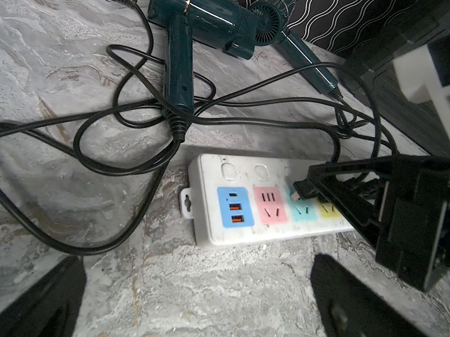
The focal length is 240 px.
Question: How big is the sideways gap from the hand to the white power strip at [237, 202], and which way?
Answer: 1.4 inches to the right

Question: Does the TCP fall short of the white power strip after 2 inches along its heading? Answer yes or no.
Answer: yes

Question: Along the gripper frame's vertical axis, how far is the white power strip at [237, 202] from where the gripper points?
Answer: 2.6 inches down

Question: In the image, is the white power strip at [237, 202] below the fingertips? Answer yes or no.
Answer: no

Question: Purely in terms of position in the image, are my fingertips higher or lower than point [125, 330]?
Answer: higher

